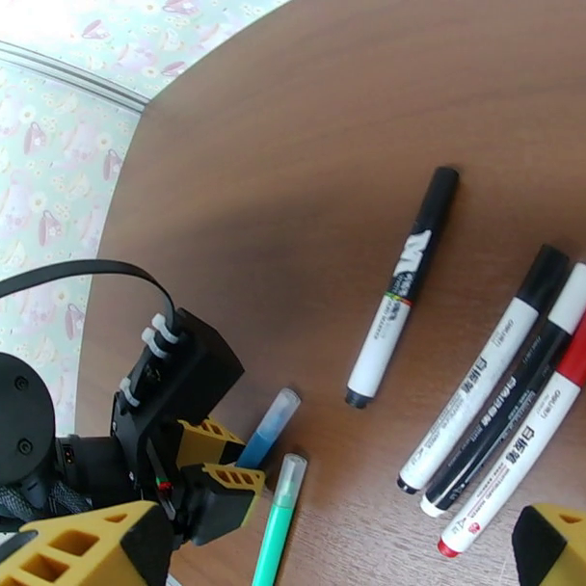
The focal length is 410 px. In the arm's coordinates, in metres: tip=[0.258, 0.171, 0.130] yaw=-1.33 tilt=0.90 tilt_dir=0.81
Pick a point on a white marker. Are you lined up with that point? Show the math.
White marker: pixel (546, 273)
Going straight down, the gripper lands at: (488, 472)
Gap right in the picture ≈ 0.036 m
Gap up in the picture ≈ 0.090 m
Picture right, in the arm's axes = (cos(yaw), sin(yaw)) = (cos(-1.33), sin(-1.33)) = (0.238, -0.971)
Picture up, in the arm's axes = (-sin(yaw), cos(yaw)) = (0.971, 0.238)
Move = gap right × picture right + gap up × picture up = 0.036 × (0.238, -0.971) + 0.090 × (0.971, 0.238) = (0.096, -0.014) m
Goal = tip + move = (0.258, 0.171) + (0.096, -0.014) = (0.354, 0.157) m
Length of the move = √(0.096² + (-0.014)²) = 0.097 m
Lined up (within 0.02 m)? 0.097 ≥ 0.02, so no
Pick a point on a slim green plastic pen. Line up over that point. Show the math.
Slim green plastic pen: pixel (295, 465)
Going straight down, the gripper lands at: (488, 472)
Gap right in the picture ≈ -0.128 m
Gap up in the picture ≈ -0.001 m
Picture right, in the arm's axes = (cos(yaw), sin(yaw)) = (cos(-1.33), sin(-1.33)) = (0.238, -0.971)
Picture up, in the arm's axes = (-sin(yaw), cos(yaw)) = (0.971, 0.238)
Move = gap right × picture right + gap up × picture up = -0.128 × (0.238, -0.971) + (-0.001) × (0.971, 0.238) = (-0.031, 0.124) m
Goal = tip + move = (0.258, 0.171) + (-0.031, 0.124) = (0.227, 0.295) m
Length of the move = √((-0.031)² + 0.124²) = 0.128 m
Lined up to begin with (within 0.02 m)? 0.128 ≥ 0.02, so no
